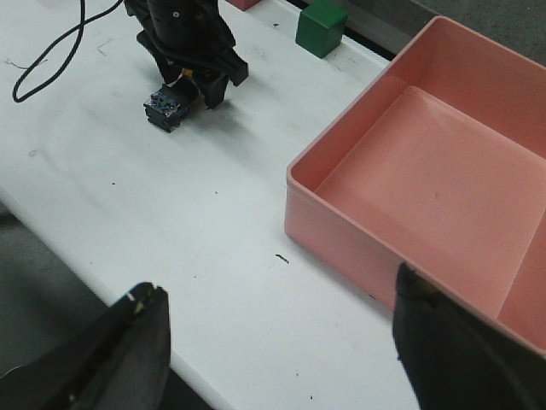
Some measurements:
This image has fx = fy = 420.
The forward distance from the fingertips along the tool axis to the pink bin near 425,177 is 37.4 centimetres.
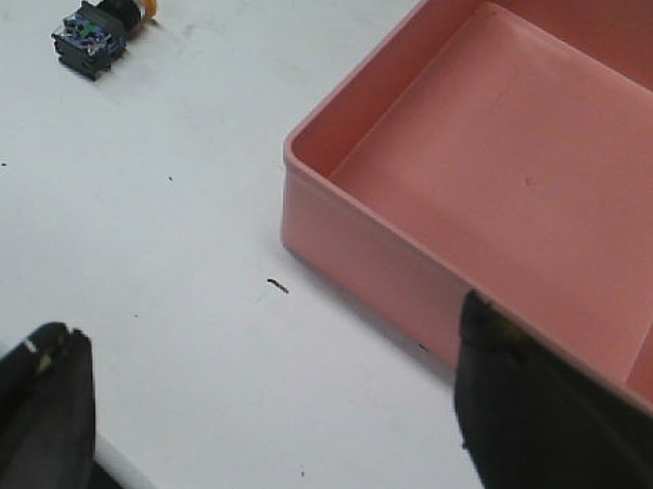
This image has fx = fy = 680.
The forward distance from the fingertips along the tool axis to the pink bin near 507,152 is 37.1 centimetres.
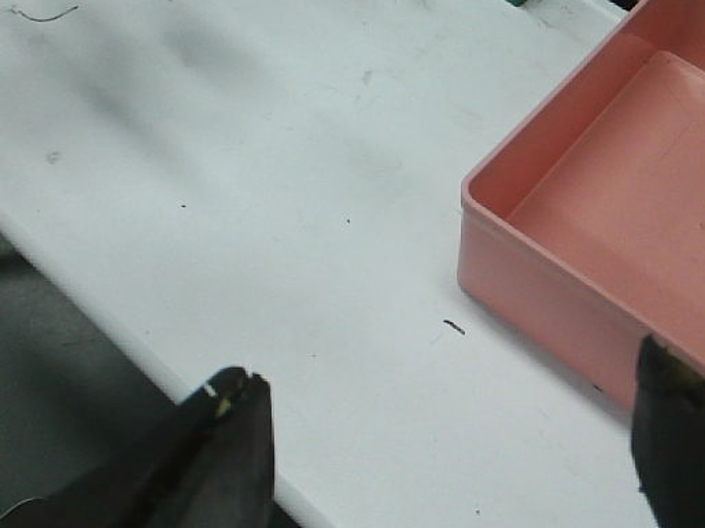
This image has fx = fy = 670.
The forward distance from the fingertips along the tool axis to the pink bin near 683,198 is 37.6 centimetres.
